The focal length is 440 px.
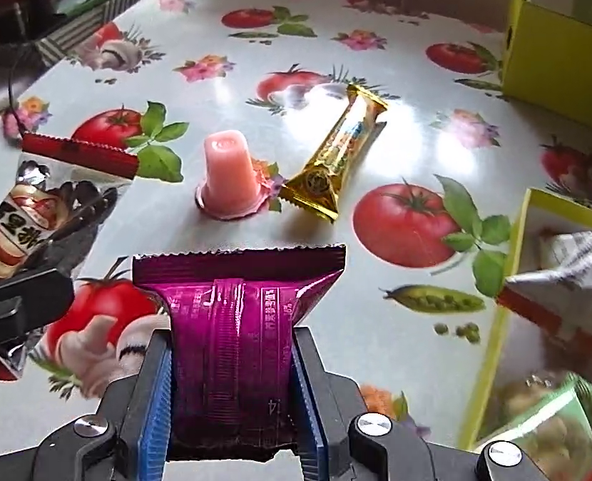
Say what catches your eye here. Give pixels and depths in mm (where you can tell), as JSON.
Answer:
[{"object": "purple snack packet", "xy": [234, 342], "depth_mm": 105}, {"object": "pink jelly cup", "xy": [228, 170], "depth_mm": 252}, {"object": "yellow-green tray", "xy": [508, 313]}, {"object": "gold wrapped bar", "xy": [337, 149], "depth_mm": 279}, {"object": "yellow-green box", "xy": [587, 56], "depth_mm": 293}]

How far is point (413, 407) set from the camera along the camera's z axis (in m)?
0.191

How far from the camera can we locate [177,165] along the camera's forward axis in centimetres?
30.2

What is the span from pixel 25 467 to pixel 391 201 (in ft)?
0.821

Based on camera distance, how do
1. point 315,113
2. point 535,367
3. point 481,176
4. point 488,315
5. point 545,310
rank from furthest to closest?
point 315,113
point 481,176
point 488,315
point 535,367
point 545,310

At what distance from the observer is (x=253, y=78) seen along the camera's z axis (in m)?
0.378

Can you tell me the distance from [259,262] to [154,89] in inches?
12.12

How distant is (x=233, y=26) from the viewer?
463 mm

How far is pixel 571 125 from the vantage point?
338mm

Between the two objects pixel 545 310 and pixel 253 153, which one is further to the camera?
pixel 253 153

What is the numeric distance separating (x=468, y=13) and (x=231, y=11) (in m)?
0.349

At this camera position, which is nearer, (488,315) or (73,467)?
(73,467)

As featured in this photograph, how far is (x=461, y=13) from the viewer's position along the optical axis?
560 mm

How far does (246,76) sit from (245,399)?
1.108 ft

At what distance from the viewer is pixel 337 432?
0.079m

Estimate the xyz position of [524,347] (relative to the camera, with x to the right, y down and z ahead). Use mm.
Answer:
(121, 56, 203)

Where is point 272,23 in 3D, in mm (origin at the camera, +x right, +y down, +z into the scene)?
(-20, -250, 465)

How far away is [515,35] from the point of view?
12.65 inches
